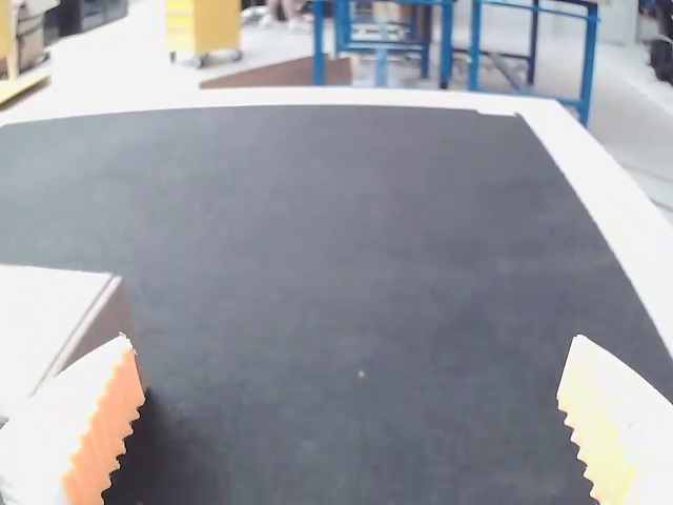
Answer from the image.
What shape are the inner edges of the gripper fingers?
Ridged, like saw teeth
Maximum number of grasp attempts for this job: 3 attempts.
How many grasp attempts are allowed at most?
At most 3 grasp attempts are allowed.
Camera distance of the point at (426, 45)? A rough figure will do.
4235 millimeters
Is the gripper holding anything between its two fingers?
No, there is nothing held between the fingers.
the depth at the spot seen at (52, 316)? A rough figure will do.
283 millimeters
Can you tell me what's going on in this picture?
Two ridged gripper fingers are held over a dark surface with a white border, with a pale box-like object at the left and blue metal frames and a yellow cabinet-like object in the background.
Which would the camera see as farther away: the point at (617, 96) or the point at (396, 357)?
the point at (617, 96)
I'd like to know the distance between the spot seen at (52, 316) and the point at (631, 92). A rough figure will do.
5466 millimeters
